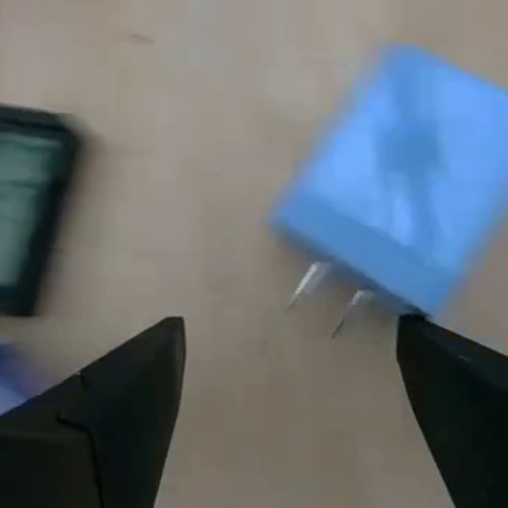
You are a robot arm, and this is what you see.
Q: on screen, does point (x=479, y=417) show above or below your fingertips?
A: below
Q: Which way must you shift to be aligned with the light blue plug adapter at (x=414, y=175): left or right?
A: right
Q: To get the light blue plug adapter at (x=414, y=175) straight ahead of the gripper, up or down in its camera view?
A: up
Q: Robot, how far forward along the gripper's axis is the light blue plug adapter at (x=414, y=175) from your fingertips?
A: 1.2cm
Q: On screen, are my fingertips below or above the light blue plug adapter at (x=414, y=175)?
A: below
